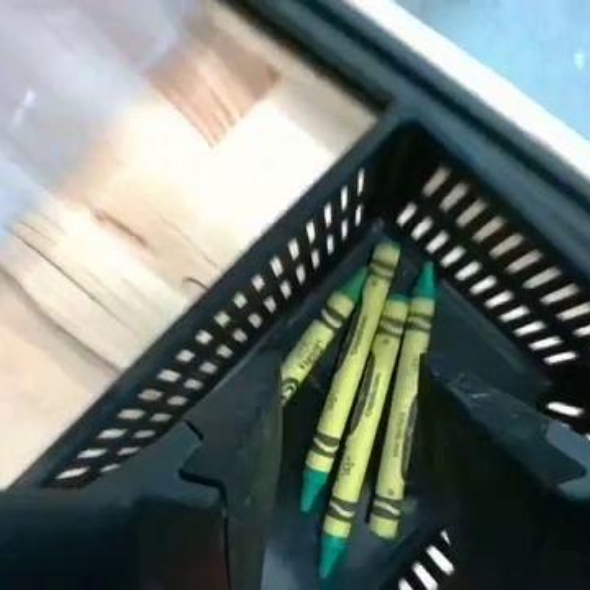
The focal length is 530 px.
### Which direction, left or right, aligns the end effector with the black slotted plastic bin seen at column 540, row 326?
The answer is right.

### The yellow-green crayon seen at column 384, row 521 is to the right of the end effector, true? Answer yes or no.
Yes

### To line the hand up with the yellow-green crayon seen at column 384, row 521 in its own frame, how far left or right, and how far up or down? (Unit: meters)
It's 0.014 m right and 0.071 m down.

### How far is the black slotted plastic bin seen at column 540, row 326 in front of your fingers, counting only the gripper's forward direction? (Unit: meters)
I'd say 0.059 m.

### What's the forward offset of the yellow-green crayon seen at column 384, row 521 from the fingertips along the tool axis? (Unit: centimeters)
It's 3.5 cm.

